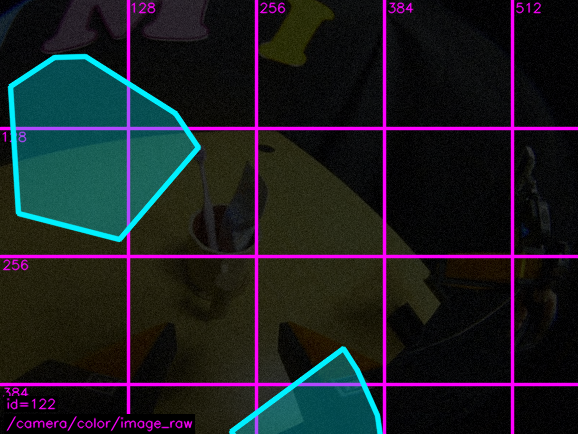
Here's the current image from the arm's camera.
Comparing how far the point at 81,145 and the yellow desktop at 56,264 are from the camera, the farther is the point at 81,145.
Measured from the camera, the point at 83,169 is 348 millimetres away.
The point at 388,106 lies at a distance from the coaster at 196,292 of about 886 millimetres.
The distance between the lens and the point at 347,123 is 797 millimetres.
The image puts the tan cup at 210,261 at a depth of 225 millimetres.
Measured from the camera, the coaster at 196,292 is 271 millimetres away.
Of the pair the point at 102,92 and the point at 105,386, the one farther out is the point at 102,92.
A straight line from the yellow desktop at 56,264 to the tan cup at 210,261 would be 248 millimetres long.
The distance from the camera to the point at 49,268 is 190 millimetres.
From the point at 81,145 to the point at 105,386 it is 622 millimetres.
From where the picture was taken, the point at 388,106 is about 720 millimetres away.
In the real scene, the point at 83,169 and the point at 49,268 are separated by 281 millimetres, point to point.
